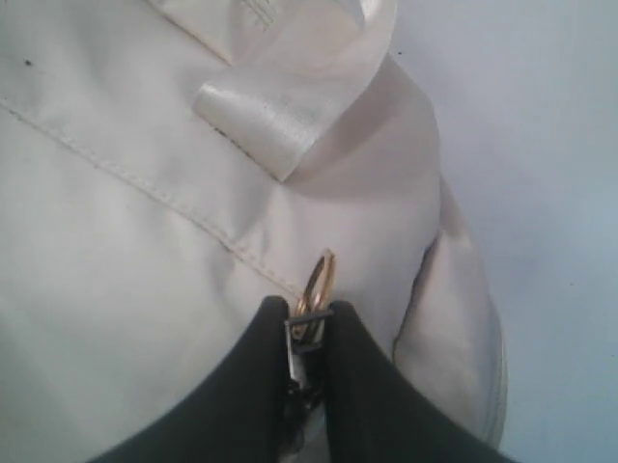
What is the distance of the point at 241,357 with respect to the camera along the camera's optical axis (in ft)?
0.286

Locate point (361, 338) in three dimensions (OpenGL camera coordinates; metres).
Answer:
(0.011, -0.025, -0.096)

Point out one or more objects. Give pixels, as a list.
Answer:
- brass ring (317, 279)

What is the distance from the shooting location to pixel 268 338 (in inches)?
3.71

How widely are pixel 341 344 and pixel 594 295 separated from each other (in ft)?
1.046

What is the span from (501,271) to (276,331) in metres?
0.258

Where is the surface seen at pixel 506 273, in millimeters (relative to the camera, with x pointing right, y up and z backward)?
(132, -40, -319)

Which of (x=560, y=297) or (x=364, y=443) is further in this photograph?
(x=560, y=297)

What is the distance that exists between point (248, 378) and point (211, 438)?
1.8cm

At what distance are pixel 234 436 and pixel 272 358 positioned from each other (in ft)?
0.082

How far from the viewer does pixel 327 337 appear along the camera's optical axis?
104 millimetres

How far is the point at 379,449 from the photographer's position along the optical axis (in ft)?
0.201

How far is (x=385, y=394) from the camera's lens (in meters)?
0.077

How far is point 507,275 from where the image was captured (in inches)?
12.57

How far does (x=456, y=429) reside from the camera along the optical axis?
68mm

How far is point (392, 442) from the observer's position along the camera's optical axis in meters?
0.064
